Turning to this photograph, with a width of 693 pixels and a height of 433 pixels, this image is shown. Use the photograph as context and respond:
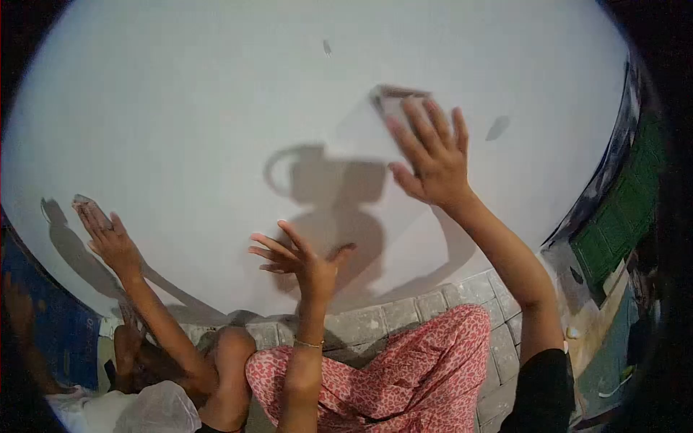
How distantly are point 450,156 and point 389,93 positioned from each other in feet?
0.35

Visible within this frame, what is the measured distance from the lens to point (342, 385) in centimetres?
36.3

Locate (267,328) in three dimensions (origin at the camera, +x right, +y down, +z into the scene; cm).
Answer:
(-20.7, 33.9, 60.5)

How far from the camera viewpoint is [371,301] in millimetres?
616

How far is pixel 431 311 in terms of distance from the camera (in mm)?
621

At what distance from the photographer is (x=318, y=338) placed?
329 millimetres

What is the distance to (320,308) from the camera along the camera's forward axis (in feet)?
1.10

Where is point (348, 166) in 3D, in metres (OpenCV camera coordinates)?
(0.017, -0.061, 0.256)

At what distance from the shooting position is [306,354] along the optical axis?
1.042 feet

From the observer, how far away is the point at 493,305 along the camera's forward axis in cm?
59.9

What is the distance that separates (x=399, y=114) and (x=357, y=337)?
598mm

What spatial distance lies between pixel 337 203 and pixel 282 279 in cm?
23.4

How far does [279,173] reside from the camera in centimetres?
24.7

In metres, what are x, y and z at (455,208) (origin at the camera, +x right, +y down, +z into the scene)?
(0.165, -0.014, 0.270)

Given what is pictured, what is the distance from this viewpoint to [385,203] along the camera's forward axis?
0.32 meters
